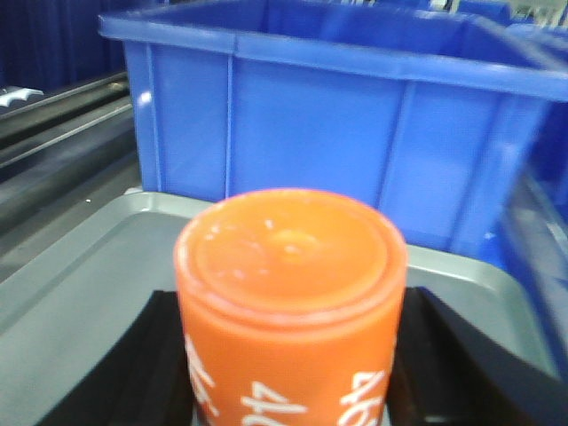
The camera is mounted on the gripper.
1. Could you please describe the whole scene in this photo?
A rounded orange object with white markings is in the foreground, with dark gripper fingers on either side of it. Behind it is a shallow grey tray, and beyond that is a large blue bin. Dark grey rails or bars run along the left side.
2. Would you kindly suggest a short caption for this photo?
A gripper with an orange cylindrical object in front of a grey tray and a blue bin.
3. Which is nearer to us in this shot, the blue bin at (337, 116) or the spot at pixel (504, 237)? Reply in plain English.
In the comparison between the blue bin at (337, 116) and the spot at pixel (504, 237), the closer to the camera is the blue bin at (337, 116).
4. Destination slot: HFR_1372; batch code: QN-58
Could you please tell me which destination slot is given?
The destination slot is HFR_1372.
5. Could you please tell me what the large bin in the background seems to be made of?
It seems to be made of plastic.
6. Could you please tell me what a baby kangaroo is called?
A joey.
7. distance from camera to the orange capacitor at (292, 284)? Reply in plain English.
From the lens, the orange capacitor at (292, 284) is about 77 millimeters away.
